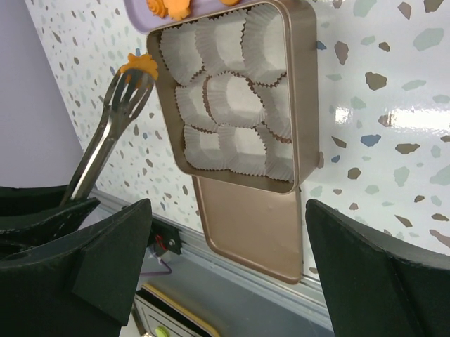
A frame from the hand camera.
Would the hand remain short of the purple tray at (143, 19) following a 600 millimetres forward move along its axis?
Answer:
no
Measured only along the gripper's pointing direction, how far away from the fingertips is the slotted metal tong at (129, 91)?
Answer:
181 millimetres
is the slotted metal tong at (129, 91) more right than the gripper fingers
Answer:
no
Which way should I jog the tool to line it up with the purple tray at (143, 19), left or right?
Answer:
left
